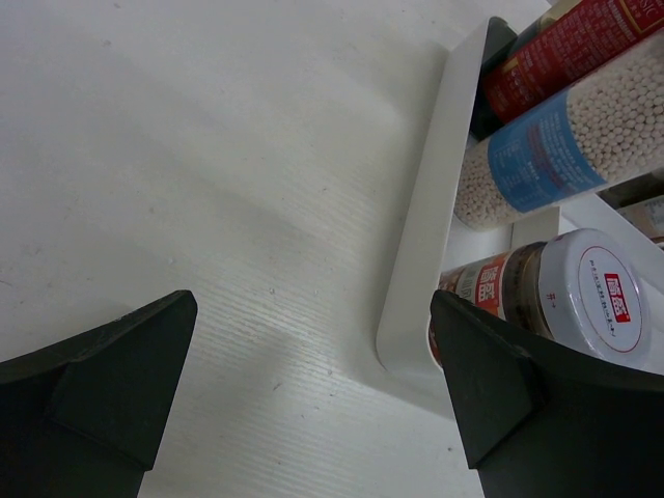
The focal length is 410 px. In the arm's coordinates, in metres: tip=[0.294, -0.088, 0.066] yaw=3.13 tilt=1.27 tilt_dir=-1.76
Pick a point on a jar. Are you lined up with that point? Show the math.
Jar: at (568, 289)
Spot straight below the gripper: (258, 322)
Gap right in the picture ≈ 0.087 m
Gap up in the picture ≈ 0.004 m
Picture right, in the arm's axes = (cos(yaw), sin(yaw)) = (cos(3.13), sin(3.13)) = (-1.000, 0.012)
Picture up, in the arm's axes = (-sin(yaw), cos(yaw)) = (-0.012, -1.000)
Move = gap right · picture right + gap up · picture up = 0.087 · (-1.000, 0.012) + 0.004 · (-0.012, -1.000) = (-0.087, -0.003) m
New position = tip + move = (0.294, -0.088) + (-0.087, -0.003) = (0.207, -0.091) m
Distance to move = √((-0.087)² + (-0.003)²) = 0.087 m
Lined up (within 0.02 m)? 0.087 ≥ 0.02, so no
